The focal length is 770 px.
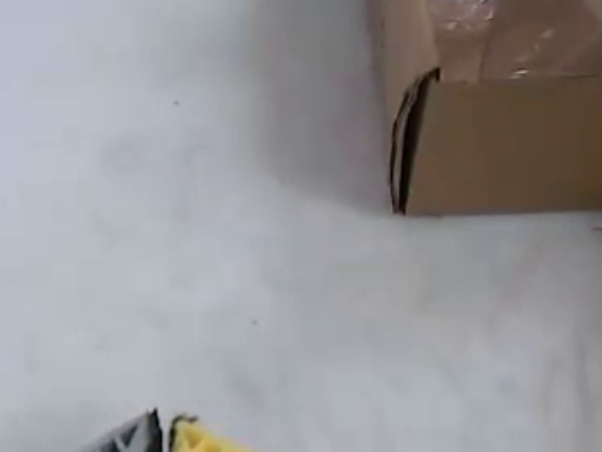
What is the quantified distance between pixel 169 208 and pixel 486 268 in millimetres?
85

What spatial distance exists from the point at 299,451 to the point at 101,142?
4.23 inches

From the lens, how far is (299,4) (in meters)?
0.253

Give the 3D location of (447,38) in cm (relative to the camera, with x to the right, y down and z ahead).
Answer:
(4.2, -5.4, 23.6)

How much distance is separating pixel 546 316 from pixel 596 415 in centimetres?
2.6

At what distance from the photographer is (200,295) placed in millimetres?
196

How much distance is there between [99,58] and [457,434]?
0.154 meters

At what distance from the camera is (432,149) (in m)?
0.188

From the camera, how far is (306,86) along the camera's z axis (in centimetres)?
23.5

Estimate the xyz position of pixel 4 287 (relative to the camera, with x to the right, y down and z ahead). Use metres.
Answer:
(-0.078, 0.016, 0.196)

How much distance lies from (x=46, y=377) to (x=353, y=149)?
0.343ft

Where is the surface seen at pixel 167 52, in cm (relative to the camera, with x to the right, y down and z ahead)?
(-4.2, -5.4, 24.3)

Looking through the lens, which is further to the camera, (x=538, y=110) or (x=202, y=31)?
(x=202, y=31)

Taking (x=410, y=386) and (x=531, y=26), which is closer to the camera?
(x=410, y=386)

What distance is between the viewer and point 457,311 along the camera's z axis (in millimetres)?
195

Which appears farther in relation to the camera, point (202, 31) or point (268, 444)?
point (202, 31)

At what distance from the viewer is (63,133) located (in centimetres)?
22.5

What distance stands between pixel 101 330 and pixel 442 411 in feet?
0.281

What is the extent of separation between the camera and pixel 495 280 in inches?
7.86

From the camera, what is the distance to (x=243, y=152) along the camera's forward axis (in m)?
0.221

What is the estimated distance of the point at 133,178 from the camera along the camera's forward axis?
8.50 inches
